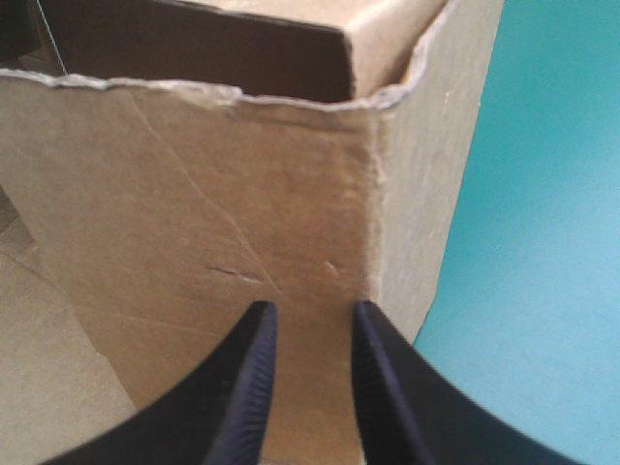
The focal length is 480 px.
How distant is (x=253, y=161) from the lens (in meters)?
0.101

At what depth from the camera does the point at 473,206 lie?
0.296m

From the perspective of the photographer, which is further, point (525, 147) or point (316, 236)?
point (525, 147)

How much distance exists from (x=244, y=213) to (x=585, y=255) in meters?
0.232

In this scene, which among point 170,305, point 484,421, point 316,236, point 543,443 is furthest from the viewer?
point 543,443

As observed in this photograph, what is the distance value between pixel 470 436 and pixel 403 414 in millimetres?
10

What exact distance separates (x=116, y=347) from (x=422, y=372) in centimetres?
14.3

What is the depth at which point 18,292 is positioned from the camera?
302mm

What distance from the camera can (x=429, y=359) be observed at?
0.813 feet

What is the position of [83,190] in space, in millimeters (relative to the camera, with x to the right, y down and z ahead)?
(-62, -5, 133)

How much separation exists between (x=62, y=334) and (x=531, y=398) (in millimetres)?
256

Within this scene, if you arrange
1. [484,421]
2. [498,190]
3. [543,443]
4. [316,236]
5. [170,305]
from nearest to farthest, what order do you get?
[484,421] → [316,236] → [170,305] → [543,443] → [498,190]

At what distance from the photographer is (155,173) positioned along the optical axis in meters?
0.119

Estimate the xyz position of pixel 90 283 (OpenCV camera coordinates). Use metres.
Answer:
(-0.074, 0.025, 0.164)

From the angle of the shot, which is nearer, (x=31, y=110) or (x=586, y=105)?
(x=31, y=110)

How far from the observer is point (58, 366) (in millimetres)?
271

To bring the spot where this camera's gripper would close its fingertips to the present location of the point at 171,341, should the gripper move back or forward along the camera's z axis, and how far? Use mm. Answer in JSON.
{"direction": "forward", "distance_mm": 49}

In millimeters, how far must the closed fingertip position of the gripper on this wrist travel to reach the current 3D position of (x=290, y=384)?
51

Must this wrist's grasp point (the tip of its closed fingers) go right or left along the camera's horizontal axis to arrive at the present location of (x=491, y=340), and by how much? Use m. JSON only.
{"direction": "right", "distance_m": 0.093}

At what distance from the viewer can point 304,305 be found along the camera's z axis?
128 millimetres

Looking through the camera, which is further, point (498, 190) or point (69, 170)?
point (498, 190)

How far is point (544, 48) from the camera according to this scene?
36.9 cm

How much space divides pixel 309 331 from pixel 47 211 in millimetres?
86

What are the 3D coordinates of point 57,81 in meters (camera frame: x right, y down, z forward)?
(-0.057, -0.029, 0.110)

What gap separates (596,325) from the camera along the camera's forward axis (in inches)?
9.70

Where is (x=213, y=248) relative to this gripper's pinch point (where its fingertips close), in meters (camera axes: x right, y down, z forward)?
(-0.026, -0.022, 0.004)

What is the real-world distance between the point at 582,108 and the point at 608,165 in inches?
2.00
